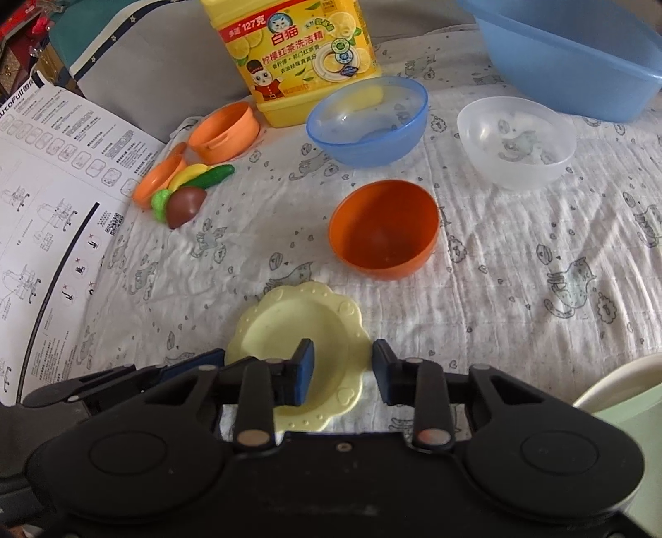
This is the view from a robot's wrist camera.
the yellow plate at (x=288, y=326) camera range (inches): 6.8
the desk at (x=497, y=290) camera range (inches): 6.6
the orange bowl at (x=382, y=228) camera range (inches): 7.9
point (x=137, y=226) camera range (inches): 13.6
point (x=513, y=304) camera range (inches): 6.3
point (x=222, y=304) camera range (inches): 8.9
